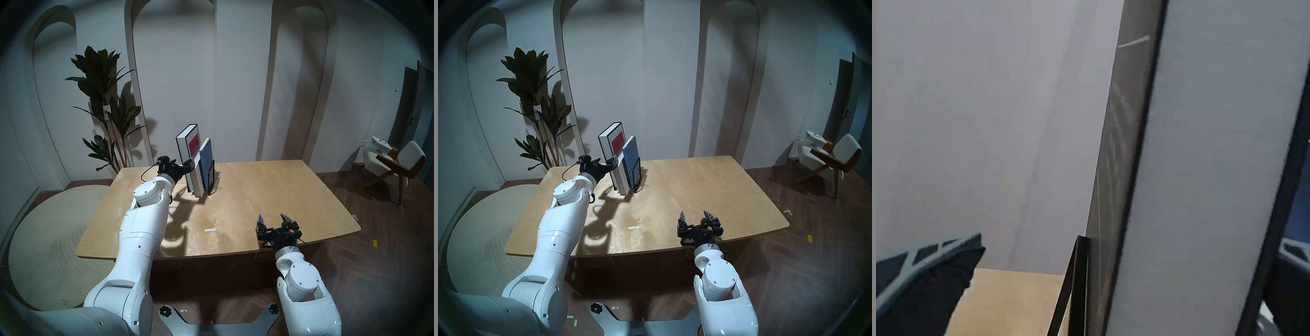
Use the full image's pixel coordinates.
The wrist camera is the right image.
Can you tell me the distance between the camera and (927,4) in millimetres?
1160

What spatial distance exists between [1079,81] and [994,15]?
1.195 feet

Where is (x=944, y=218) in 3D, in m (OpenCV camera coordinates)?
(-0.551, 0.188, 1.430)

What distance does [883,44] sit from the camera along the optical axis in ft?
3.832

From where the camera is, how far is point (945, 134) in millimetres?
1325

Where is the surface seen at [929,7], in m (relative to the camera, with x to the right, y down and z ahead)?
(-0.528, -0.504, 1.164)

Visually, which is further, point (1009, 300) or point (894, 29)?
point (894, 29)

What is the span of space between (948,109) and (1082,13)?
0.564 m

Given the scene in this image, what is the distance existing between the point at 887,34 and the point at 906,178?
49.1 centimetres

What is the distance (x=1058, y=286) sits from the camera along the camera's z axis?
0.420m

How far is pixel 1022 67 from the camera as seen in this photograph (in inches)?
51.67

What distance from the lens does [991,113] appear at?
4.399ft

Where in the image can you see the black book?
[1221, 70]

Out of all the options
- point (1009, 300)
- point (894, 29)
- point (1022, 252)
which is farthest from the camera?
point (1022, 252)

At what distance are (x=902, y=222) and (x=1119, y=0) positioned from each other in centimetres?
108.6

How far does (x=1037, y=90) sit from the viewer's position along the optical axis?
4.448 ft

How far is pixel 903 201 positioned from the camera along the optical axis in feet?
4.483
